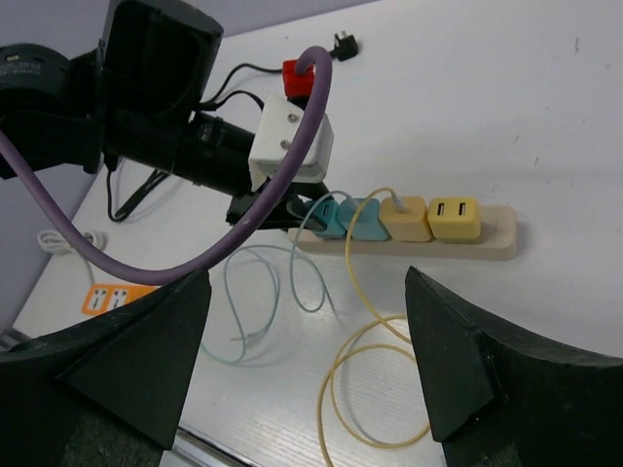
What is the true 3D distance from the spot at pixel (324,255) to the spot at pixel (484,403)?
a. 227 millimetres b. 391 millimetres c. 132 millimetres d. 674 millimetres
b
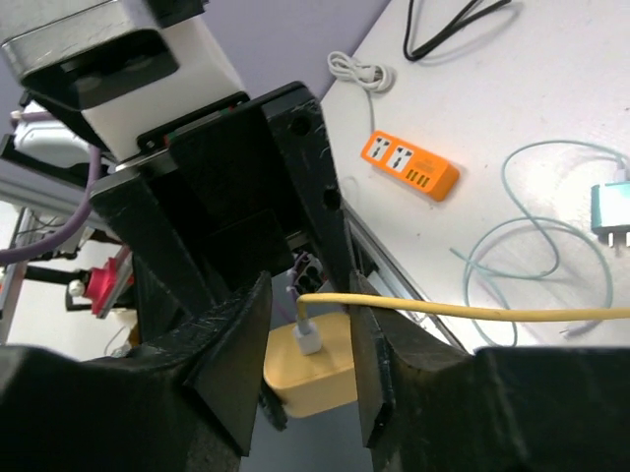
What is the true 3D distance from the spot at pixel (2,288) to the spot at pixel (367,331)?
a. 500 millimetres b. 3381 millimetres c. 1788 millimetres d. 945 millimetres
d
